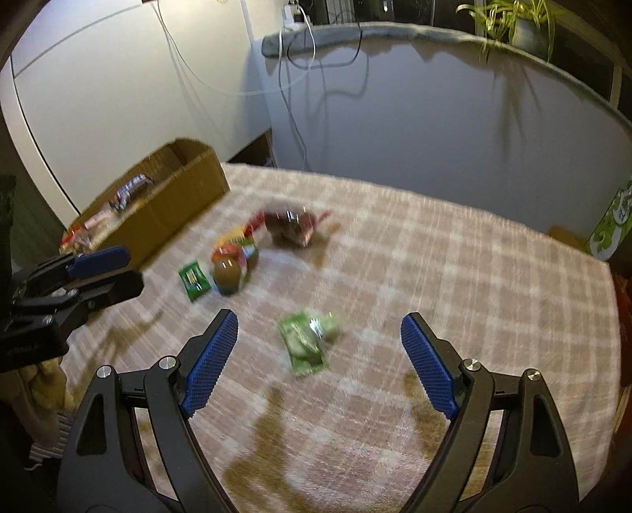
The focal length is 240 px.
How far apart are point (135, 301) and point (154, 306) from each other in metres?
0.033

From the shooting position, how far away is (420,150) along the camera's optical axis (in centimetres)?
57.8

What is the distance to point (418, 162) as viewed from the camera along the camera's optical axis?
609 mm

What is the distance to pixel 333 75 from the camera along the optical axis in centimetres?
52.6

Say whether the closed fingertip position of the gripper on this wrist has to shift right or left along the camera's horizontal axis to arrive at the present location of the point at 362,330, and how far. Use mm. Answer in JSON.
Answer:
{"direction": "right", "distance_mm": 32}

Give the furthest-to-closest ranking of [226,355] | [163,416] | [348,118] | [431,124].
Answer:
[348,118]
[431,124]
[226,355]
[163,416]

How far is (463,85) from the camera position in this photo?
15.19 inches

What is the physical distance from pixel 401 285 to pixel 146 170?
1.372 feet

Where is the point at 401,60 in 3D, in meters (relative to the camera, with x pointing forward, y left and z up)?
(0.416, -0.197, 0.443)

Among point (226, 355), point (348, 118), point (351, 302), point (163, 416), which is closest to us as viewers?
point (163, 416)

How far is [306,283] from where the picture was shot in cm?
20.1

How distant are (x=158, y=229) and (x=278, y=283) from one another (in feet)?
0.540

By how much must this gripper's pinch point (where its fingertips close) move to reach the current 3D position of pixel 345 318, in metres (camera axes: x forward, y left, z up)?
(0.048, -0.019, -0.015)

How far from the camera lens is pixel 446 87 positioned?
16.31 inches

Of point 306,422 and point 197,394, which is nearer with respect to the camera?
point 197,394

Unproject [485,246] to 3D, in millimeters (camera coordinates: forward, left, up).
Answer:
(195, -162, 3)

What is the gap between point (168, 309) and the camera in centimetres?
19.9

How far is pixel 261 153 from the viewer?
2.652 ft

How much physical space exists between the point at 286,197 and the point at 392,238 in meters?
0.130

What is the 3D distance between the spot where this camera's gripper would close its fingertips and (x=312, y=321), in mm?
52

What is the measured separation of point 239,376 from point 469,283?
199 mm

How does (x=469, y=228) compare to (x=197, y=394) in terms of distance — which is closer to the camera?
(x=197, y=394)

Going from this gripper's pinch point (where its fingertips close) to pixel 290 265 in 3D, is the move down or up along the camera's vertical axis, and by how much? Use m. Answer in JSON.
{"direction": "up", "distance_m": 0.022}

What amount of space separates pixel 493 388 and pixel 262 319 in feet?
0.546

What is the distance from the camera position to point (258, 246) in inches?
9.23

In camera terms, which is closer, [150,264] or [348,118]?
[150,264]

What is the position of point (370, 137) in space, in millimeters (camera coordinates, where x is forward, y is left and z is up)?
(627, -148, 317)
